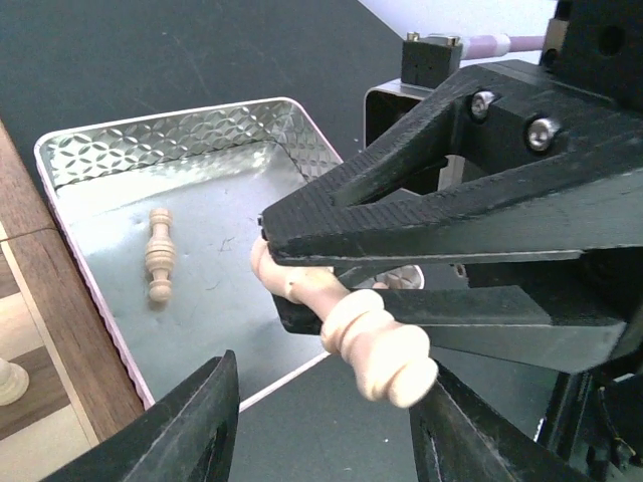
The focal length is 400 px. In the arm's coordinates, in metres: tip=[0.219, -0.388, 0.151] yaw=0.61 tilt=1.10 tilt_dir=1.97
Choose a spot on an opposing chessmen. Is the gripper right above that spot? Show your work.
Opposing chessmen: pixel (159, 250)
Spot straight below the gripper: (325, 379)
Offset right in the picture ≈ -0.056 m
Offset up in the picture ≈ 0.098 m
Picture right, in the arm's axes = (cos(yaw), sin(yaw)) = (cos(0.61), sin(0.61)) = (0.820, 0.573)
Picture up, in the arm's axes = (-sin(yaw), cos(yaw)) = (-0.573, 0.820)
Move = offset right * picture right + offset up * picture up = -0.056 * (0.820, 0.573) + 0.098 * (-0.573, 0.820) = (-0.102, 0.048) m
Target = tip + move = (0.219, -0.388) + (-0.102, 0.048) = (0.117, -0.340) m
Distance to move = sqrt((-0.102)^2 + 0.048^2) = 0.113 m
Lined up (within 0.02 m)? 0.113 >= 0.02, so no
